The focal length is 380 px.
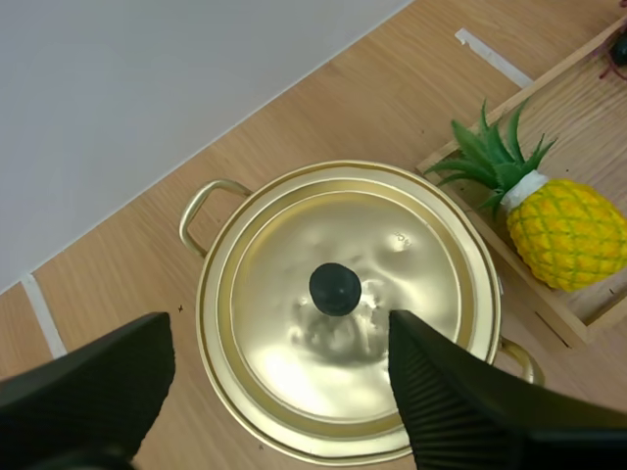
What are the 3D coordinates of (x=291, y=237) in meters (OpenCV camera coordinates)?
(-0.018, 0.002, 0.232)

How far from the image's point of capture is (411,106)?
0.33m

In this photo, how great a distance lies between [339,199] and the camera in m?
0.24

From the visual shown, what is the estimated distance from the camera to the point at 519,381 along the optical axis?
0.07m

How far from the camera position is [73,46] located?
220mm

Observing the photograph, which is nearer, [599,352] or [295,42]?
[599,352]

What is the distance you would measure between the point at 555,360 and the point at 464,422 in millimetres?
232

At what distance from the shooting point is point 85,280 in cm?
32.8

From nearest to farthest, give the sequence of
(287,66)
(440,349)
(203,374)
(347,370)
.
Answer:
(440,349) < (347,370) < (203,374) < (287,66)

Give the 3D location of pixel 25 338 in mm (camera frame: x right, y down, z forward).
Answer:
(-249, 88, 319)

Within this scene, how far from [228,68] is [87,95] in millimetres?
104

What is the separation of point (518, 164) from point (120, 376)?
24.2 centimetres

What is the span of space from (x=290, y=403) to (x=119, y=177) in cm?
23.5

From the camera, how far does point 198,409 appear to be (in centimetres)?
27.8

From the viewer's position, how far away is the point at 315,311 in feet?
0.69

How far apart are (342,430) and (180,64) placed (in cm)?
26.0

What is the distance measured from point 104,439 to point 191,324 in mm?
229

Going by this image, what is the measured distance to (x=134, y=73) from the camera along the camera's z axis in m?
0.26

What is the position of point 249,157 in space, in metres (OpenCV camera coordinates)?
(-0.063, -0.069, 0.340)

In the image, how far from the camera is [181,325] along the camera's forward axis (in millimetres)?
301

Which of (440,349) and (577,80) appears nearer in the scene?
(440,349)

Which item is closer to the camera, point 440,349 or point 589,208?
point 440,349

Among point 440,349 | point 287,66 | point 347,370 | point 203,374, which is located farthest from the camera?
point 287,66
